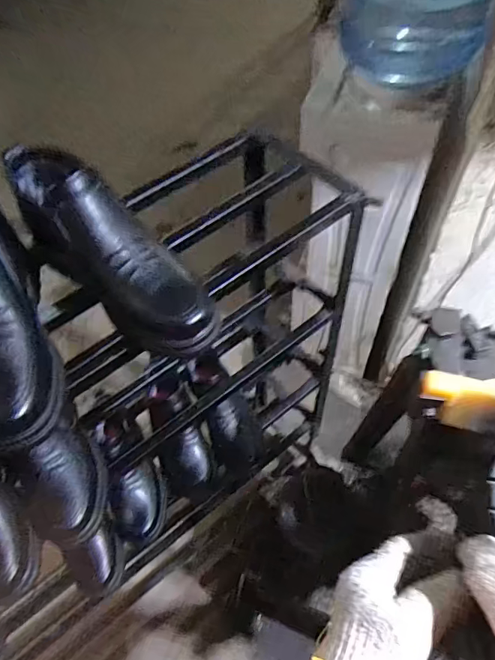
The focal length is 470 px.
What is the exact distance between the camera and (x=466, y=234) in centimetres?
103.7

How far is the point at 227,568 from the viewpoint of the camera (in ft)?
4.16

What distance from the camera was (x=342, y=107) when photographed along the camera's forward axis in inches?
39.63

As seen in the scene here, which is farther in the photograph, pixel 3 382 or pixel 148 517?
pixel 148 517

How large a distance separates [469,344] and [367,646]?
34.0 cm

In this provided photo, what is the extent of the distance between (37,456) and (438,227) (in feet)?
3.12

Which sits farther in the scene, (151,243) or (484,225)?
(484,225)

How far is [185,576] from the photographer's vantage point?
125.7cm

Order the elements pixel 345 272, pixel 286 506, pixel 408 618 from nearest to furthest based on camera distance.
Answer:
pixel 408 618
pixel 345 272
pixel 286 506

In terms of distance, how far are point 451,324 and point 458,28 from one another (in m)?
0.69

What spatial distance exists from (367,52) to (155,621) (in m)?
1.44

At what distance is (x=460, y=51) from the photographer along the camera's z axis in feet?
3.18

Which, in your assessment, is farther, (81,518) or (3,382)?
(81,518)

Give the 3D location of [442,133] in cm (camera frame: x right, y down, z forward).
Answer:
(45.0, -44.4, 115.4)

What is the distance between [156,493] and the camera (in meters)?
0.83

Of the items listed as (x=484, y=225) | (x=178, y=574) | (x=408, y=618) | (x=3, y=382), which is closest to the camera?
(x=408, y=618)

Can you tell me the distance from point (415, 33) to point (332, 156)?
9.56 inches

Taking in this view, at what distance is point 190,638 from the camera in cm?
117.6

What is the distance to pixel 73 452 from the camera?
0.62m

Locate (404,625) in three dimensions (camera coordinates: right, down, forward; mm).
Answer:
(107, 202, 294)

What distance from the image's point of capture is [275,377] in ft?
4.21

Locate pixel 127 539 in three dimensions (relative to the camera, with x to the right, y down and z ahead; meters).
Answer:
(-0.212, 0.369, 0.774)

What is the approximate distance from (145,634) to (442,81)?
4.905 ft
